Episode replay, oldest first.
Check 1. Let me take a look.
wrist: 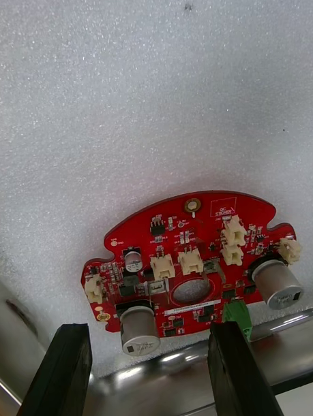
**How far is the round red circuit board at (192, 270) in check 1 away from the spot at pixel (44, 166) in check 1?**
Roughly 6.8 cm in a straight line.

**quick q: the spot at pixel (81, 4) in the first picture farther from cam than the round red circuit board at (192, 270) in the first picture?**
No.

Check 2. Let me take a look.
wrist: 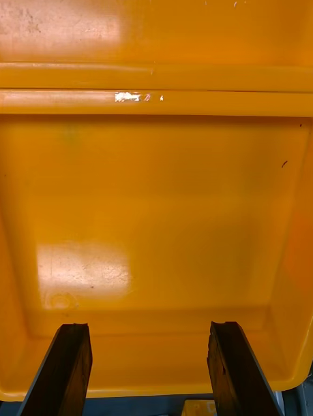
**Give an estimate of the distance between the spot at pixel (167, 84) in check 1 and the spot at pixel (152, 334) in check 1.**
Around 9.7 cm.

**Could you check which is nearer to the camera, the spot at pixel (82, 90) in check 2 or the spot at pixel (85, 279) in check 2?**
It's the spot at pixel (82, 90) in check 2.

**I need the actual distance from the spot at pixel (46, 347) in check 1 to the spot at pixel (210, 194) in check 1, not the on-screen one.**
That's roughly 11.2 cm.

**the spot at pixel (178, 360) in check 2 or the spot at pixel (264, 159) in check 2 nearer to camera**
I'd say the spot at pixel (264, 159) in check 2.

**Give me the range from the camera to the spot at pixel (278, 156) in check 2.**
The spot at pixel (278, 156) in check 2 sits about 25.7 cm away.

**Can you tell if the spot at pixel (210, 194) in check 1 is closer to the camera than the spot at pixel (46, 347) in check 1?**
Yes.

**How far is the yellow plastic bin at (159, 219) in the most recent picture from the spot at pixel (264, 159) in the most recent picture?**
That's roughly 11.8 cm.

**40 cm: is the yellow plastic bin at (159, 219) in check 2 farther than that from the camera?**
No.

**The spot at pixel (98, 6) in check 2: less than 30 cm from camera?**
Yes.

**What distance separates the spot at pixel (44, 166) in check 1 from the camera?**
Its depth is about 9.7 cm.

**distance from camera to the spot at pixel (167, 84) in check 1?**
Roughly 9.2 cm from the viewpoint.

